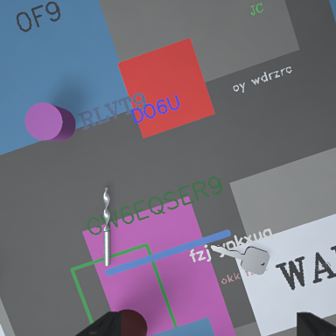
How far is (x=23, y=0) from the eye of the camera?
274 mm

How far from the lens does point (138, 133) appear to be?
27.8 cm

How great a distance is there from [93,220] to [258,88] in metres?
0.198

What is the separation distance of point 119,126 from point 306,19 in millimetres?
196

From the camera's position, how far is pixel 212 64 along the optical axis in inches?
10.68

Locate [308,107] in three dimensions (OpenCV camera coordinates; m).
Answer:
(0.130, -0.056, 0.271)

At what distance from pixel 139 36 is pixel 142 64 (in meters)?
0.024

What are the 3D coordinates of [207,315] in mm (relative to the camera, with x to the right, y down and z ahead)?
(38, 144, 289)

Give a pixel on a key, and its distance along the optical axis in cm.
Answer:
(248, 258), 28.0 cm

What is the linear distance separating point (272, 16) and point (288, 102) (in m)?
0.079

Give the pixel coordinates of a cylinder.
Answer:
[50,123]

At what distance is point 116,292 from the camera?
29.0 cm

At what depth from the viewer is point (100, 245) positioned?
0.288 metres

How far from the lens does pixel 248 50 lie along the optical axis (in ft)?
0.883

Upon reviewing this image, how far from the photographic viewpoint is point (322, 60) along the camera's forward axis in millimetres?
267

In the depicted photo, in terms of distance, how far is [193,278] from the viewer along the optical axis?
0.287 meters
